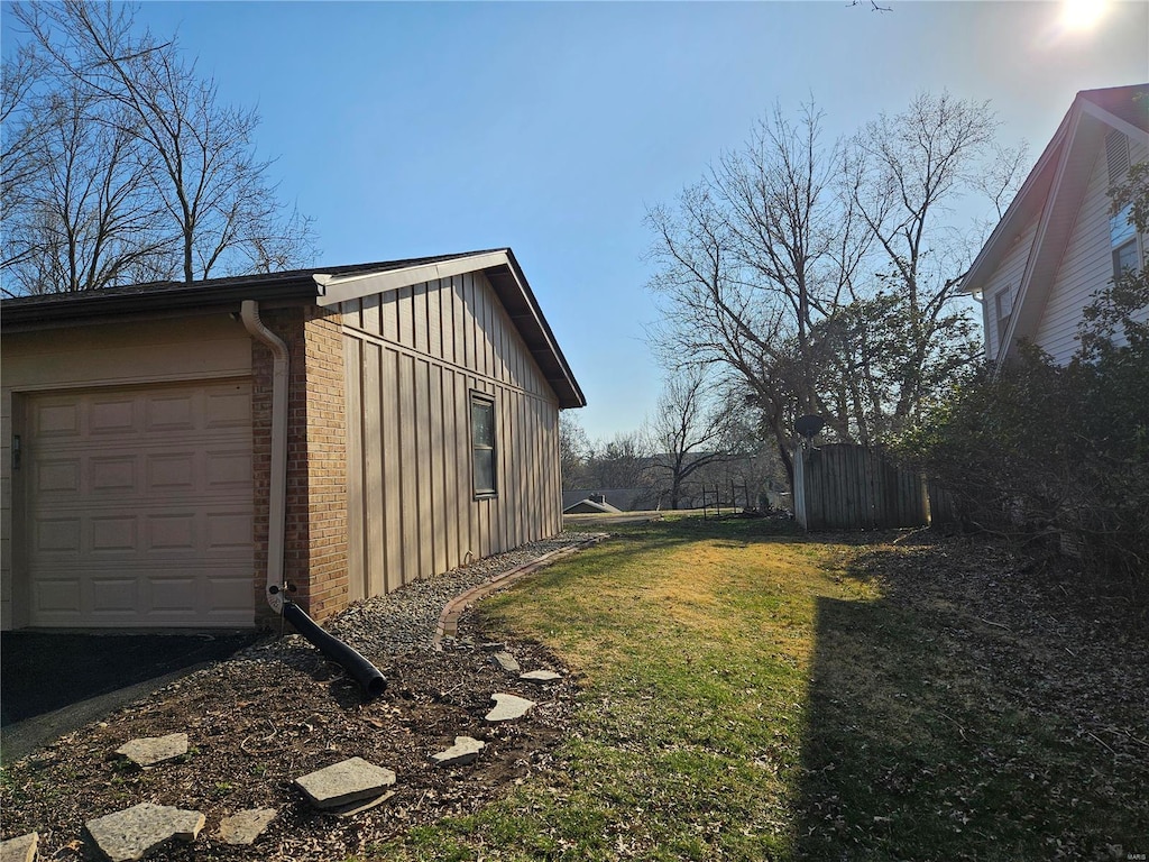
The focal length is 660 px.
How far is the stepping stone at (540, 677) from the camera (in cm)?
455.1
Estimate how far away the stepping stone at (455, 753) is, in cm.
337.9
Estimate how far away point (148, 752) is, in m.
3.332
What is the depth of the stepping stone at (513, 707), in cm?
399.9
